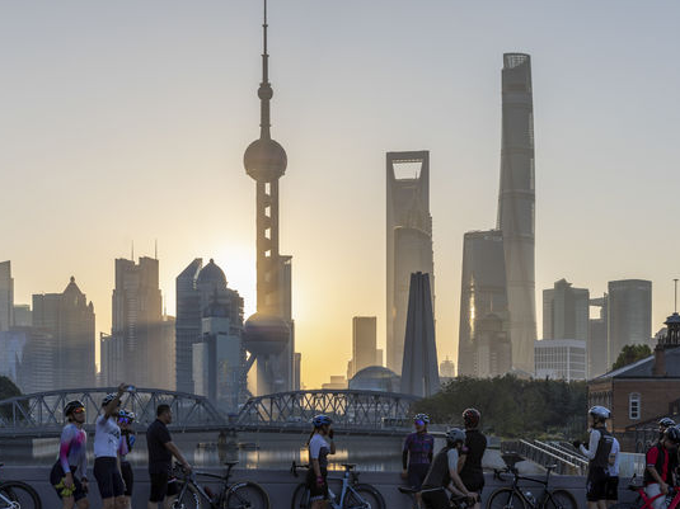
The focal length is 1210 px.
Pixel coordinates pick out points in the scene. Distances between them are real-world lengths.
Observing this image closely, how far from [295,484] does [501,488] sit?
3613mm

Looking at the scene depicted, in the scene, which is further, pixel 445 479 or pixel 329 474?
pixel 329 474

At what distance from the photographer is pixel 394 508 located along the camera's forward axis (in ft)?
71.0

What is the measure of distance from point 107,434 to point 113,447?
0.74ft

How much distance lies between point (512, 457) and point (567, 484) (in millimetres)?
1129

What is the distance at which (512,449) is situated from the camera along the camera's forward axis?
2930 inches

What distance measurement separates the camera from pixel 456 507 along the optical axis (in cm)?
1808

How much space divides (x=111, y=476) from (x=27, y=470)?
10.9ft

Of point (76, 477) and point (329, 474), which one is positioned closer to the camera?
point (76, 477)

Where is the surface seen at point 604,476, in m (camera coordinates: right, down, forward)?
(4.22, 3.55, 19.32)

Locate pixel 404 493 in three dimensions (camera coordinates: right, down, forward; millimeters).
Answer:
(1075, 3963, 20052)

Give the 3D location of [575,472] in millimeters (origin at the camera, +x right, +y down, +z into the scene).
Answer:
(9767, 9084, 50307)

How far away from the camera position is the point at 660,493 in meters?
19.0

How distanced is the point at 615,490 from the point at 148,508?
7.73 m

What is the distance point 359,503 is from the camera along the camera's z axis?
68.0 feet

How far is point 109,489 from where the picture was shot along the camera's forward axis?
18.2m

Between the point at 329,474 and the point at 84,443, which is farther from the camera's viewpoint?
the point at 329,474

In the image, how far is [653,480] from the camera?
19.2m

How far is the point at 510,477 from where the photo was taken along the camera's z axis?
70.1 ft

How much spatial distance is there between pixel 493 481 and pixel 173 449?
5950 millimetres

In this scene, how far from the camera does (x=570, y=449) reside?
70.7m
